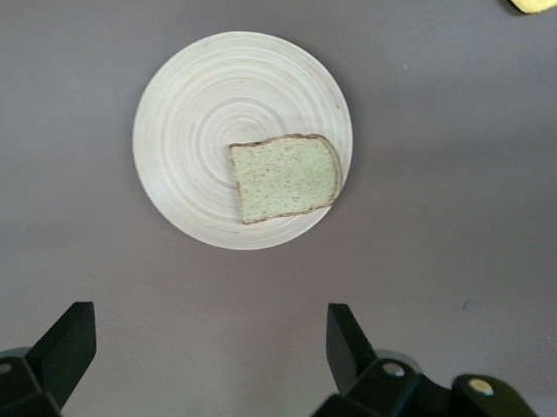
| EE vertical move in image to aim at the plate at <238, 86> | Up. |
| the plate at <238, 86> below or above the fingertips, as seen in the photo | Above. |
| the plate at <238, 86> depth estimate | 54.6 cm. |
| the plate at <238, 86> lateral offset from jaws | 1.3 cm to the right. |
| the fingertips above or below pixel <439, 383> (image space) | Above. |
